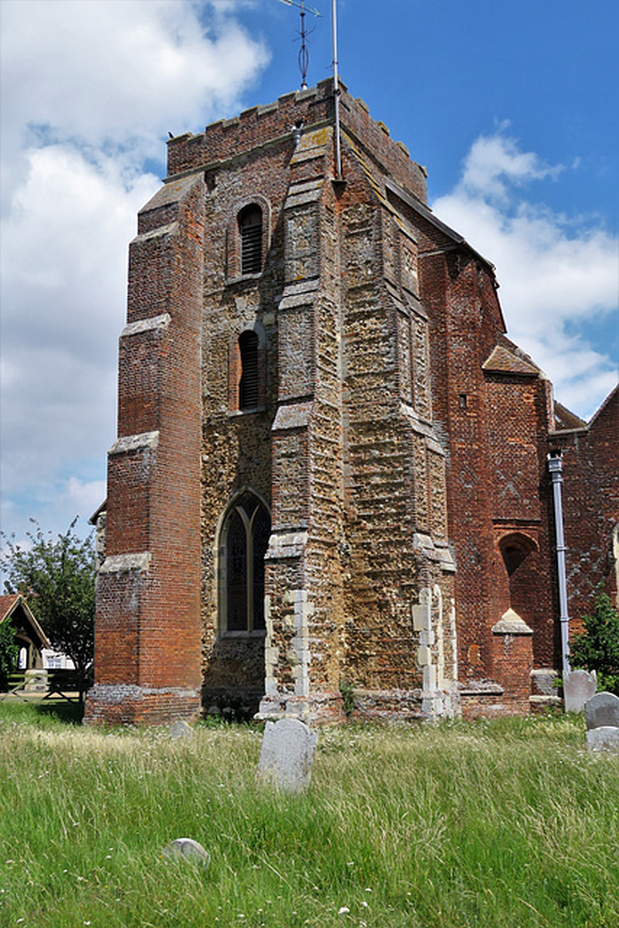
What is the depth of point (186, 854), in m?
5.902
